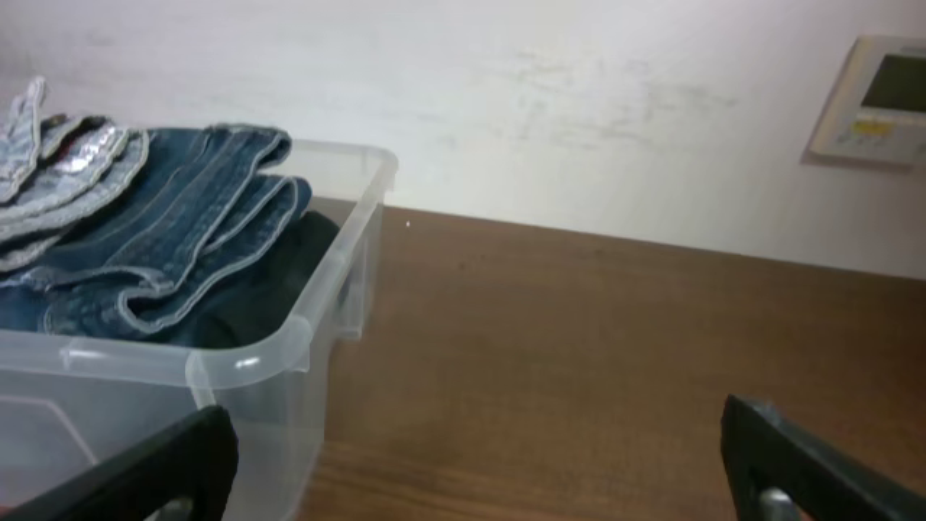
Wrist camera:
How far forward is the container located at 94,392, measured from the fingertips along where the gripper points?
7.1cm.
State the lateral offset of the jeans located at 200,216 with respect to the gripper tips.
Left: 15.5cm.
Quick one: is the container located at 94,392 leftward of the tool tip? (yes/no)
Yes.
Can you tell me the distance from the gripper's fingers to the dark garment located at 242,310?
19.5cm.
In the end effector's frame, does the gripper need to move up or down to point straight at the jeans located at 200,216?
Down.
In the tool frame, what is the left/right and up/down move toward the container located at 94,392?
Left: 14.3cm, down: 5.2cm.
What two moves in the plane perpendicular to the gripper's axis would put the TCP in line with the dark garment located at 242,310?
Left: 11.7cm, down: 5.8cm.
